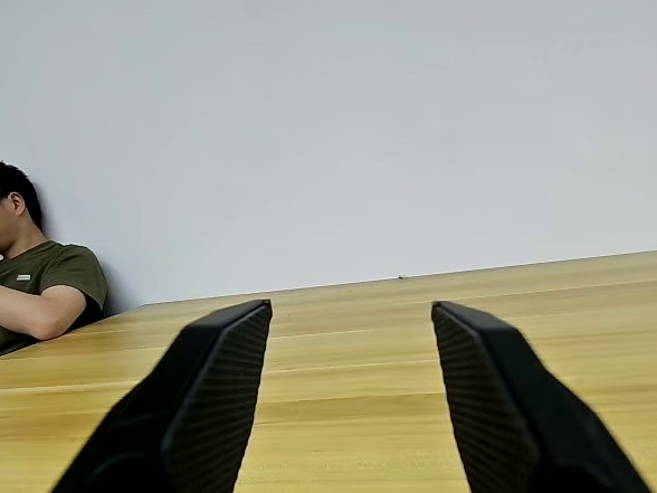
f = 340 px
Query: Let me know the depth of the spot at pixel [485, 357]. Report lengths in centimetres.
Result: roughly 6.4 centimeters
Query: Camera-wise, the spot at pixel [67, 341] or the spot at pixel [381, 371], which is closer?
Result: the spot at pixel [381, 371]
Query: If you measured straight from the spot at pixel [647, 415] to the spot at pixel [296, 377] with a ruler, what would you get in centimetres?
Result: roughly 28.6 centimeters
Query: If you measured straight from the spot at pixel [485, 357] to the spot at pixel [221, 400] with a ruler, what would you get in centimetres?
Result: roughly 5.3 centimeters
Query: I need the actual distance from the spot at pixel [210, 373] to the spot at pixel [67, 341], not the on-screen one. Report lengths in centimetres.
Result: roughly 74.1 centimeters
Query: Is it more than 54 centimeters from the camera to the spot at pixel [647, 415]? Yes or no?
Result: no
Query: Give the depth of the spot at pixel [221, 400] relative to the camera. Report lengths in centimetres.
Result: roughly 6.6 centimeters
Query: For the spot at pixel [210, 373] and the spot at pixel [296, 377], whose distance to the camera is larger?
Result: the spot at pixel [296, 377]
